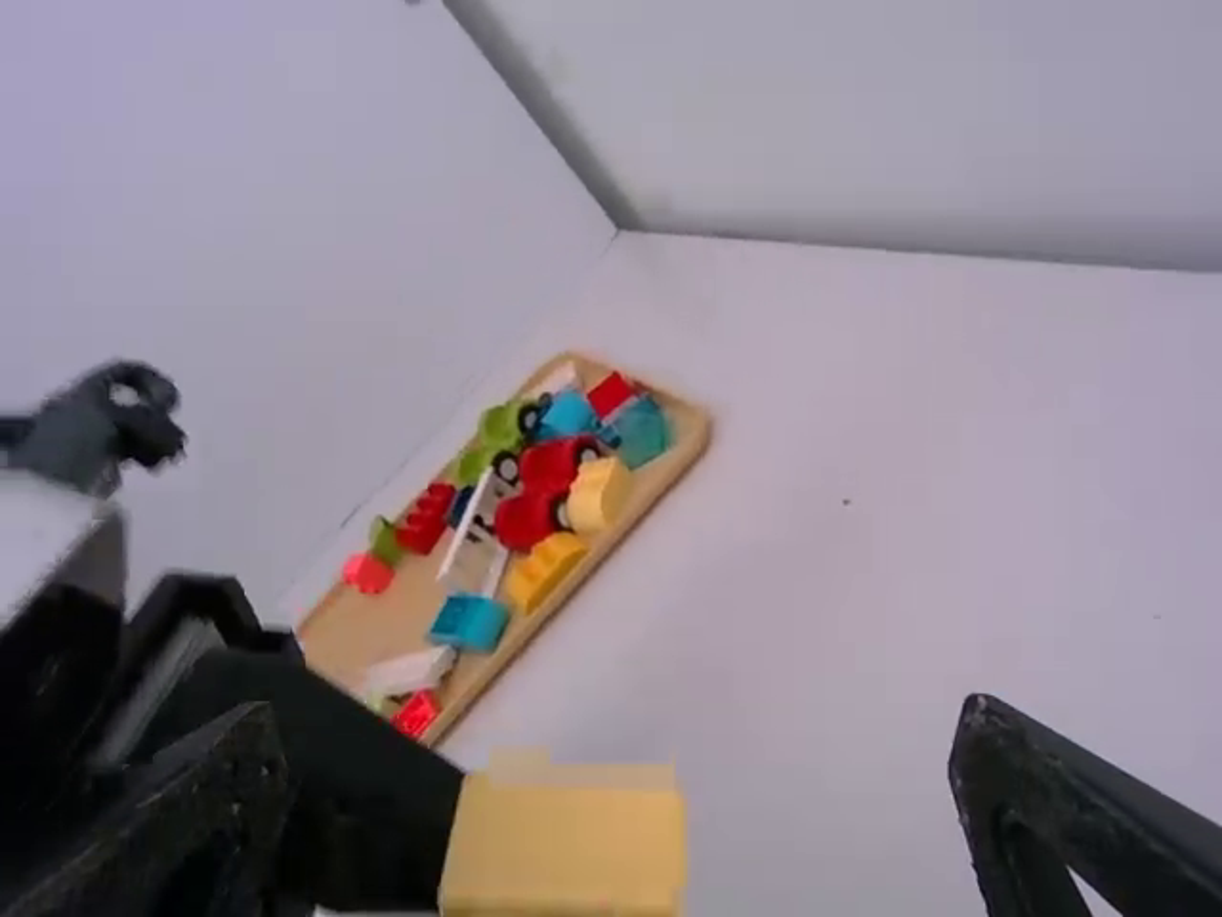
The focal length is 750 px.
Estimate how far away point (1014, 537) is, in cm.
32.2
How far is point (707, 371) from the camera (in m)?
0.56
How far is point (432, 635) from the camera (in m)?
0.51
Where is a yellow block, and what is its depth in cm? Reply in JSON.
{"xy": [564, 841], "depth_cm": 10.3}
